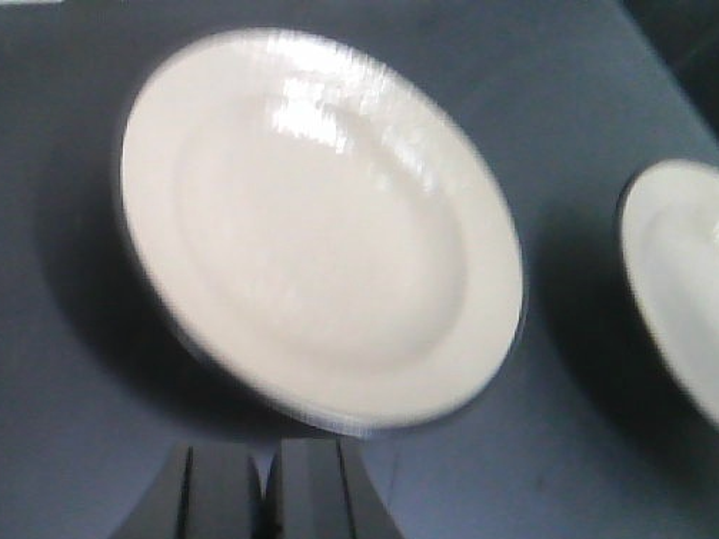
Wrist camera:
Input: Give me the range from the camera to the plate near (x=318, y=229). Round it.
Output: 36 cm
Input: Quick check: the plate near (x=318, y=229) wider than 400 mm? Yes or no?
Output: no
